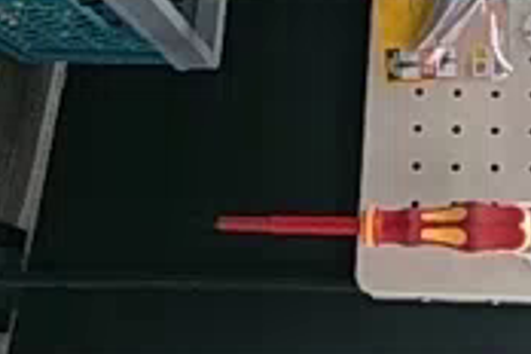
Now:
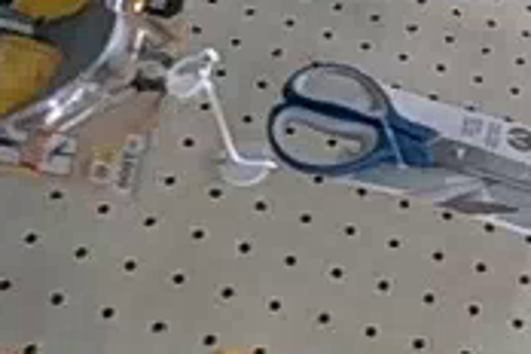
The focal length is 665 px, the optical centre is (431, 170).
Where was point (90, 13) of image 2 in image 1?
out of view
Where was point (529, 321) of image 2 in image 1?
out of view
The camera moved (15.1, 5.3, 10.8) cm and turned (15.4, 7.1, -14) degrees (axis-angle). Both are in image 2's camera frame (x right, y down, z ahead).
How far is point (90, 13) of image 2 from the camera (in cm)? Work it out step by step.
Match in image 1: out of view, so can't triangulate
Depth ~ 34.1 cm
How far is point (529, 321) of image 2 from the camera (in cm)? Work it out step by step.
Match in image 1: out of view, so can't triangulate
Depth ~ 41.6 cm
